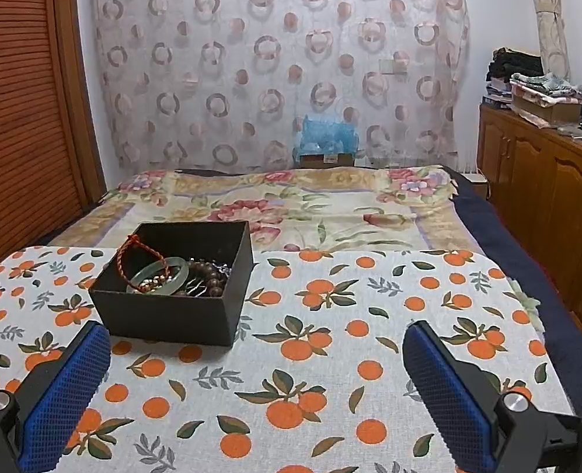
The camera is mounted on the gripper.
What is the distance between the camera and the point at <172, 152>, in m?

Approximately 2.19 metres

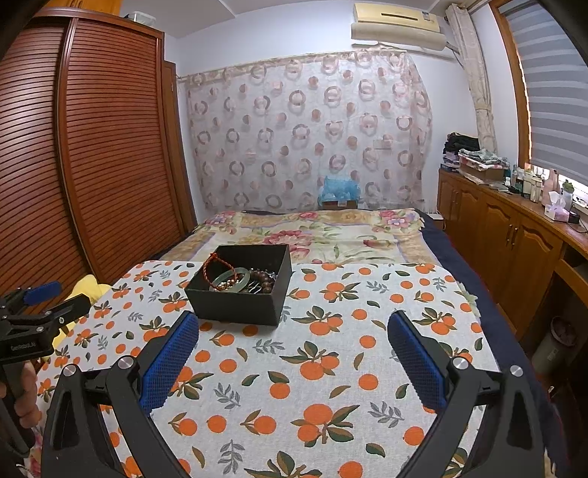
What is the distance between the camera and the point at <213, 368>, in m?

Approximately 0.23 metres

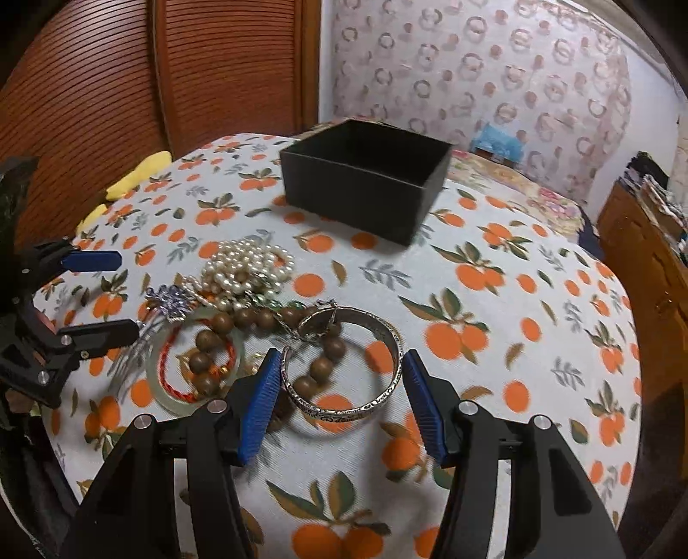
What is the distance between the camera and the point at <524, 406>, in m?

Approximately 0.13 metres

